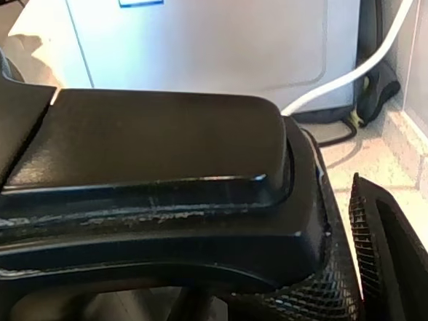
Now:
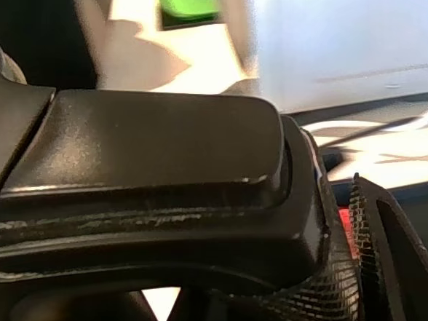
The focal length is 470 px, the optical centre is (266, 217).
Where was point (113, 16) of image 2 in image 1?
[12, 32]
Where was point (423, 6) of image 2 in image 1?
[249, 25]
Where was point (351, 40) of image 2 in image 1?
[170, 63]
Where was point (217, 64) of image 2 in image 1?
hidden
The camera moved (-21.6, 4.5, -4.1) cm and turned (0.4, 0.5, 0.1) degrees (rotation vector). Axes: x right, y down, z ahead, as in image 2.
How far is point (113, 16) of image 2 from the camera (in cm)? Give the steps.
Same point in image 1: (12, 32)
Lens distortion: small
Without the rotation = (12, 32) rotated by (-0.4, -0.5, -0.1) degrees = (7, 35)
Disparity in x = 7 - 113 = -106 px
Pixels from centre = 7 - 266 = -259 px
Depth = (focal length * move right - pixels from centre * move ahead) / disparity = (470 * (-21.6) - (-259) * (-4.1)) / (-106) = (-10152 - 1061.9) / (-106) = -11213.9 / (-106) = 105.8 cm
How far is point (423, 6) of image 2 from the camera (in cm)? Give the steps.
Same point in image 1: (249, 25)
Lens distortion: small
Without the rotation = (249, 25) rotated by (-0.4, -0.5, -0.1) degrees = (245, 29)
Disparity in x = 245 - 423 = -178 px
Pixels from centre = 245 - 266 = -21 px
Depth = (focal length * move right - pixels from centre * move ahead) / disparity = (470 * (-21.6) - (-21) * (-4.1)) / (-178) = (-10152 - 86.1) / (-178) = -10238.1 / (-178) = 57.5 cm
